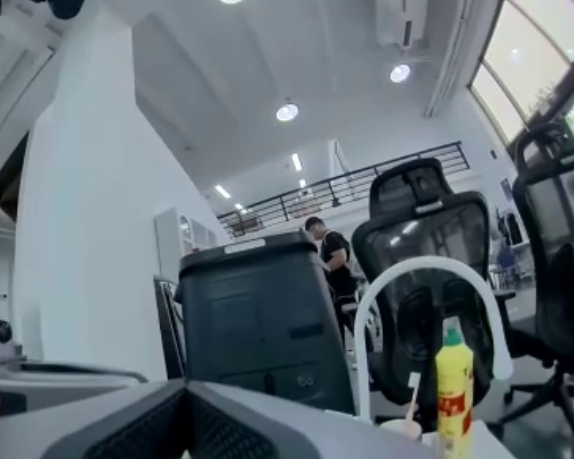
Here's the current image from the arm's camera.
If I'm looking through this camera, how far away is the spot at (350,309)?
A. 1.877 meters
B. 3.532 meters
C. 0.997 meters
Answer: C.
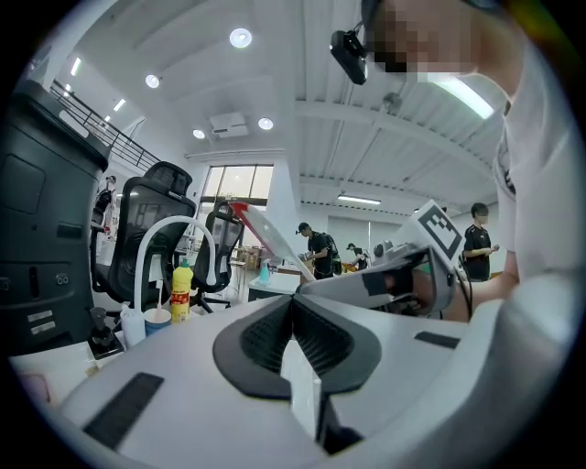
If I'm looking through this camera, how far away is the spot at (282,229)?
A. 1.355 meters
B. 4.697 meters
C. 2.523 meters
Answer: B.
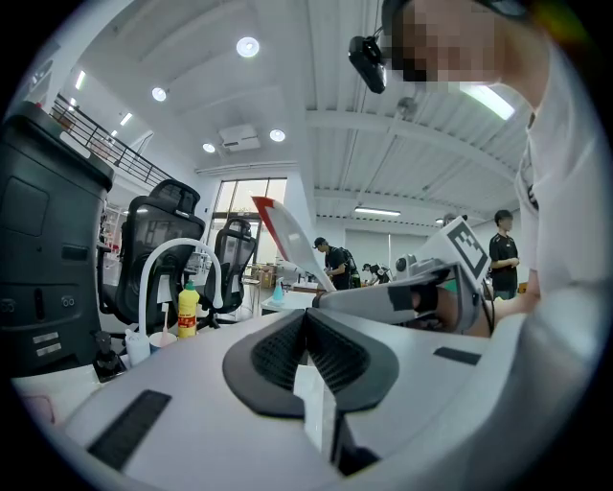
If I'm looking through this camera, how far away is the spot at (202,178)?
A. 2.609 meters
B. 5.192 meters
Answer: B.
